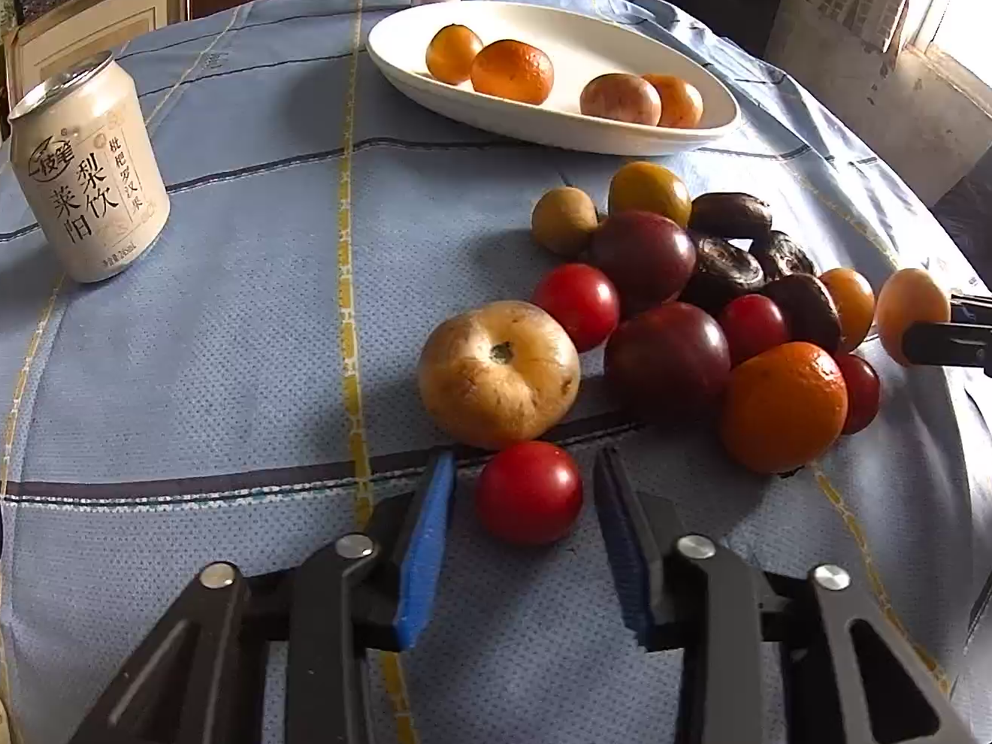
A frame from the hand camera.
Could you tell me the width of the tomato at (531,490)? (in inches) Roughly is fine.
1
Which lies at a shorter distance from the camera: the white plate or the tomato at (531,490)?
tomato
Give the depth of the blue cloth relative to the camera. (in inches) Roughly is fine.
5
